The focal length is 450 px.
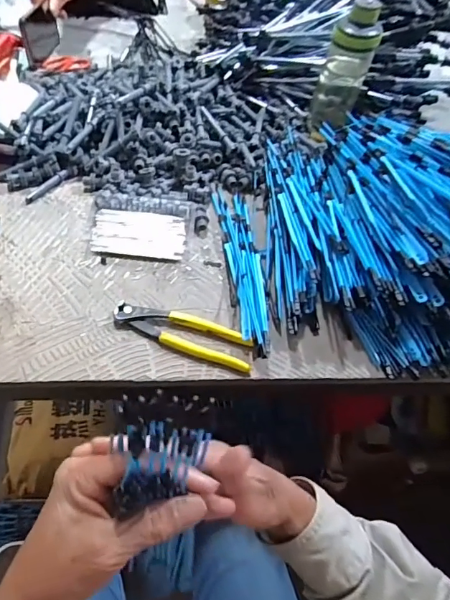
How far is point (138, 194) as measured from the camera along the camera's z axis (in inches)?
25.29

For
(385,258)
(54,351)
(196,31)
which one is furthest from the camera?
(196,31)

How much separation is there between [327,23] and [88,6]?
1.674ft

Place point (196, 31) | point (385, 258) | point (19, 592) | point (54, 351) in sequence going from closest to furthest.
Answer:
1. point (19, 592)
2. point (54, 351)
3. point (385, 258)
4. point (196, 31)

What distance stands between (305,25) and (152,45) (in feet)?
0.923

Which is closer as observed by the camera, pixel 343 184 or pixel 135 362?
pixel 135 362

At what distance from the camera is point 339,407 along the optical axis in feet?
3.864

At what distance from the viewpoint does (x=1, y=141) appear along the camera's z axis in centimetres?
64.4

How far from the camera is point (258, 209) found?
0.677 m

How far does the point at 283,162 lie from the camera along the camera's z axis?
2.208 ft

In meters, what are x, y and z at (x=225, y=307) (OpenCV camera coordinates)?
(-0.004, 0.012, 0.561)

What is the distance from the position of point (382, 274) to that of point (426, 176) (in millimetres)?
138

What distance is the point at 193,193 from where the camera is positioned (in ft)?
2.185

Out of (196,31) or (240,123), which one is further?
(196,31)

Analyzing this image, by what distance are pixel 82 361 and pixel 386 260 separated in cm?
35.6

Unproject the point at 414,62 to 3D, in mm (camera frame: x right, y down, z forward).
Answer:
(303, -390, 850)

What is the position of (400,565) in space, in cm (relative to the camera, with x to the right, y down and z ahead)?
(12.3, 19.3, 33.0)

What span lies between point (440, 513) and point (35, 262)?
1.233 metres

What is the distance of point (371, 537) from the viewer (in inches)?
13.82

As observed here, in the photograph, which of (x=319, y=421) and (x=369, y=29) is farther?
(x=319, y=421)

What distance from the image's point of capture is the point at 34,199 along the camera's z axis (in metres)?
0.629

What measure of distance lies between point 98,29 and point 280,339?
818mm

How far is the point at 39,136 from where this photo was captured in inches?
25.40
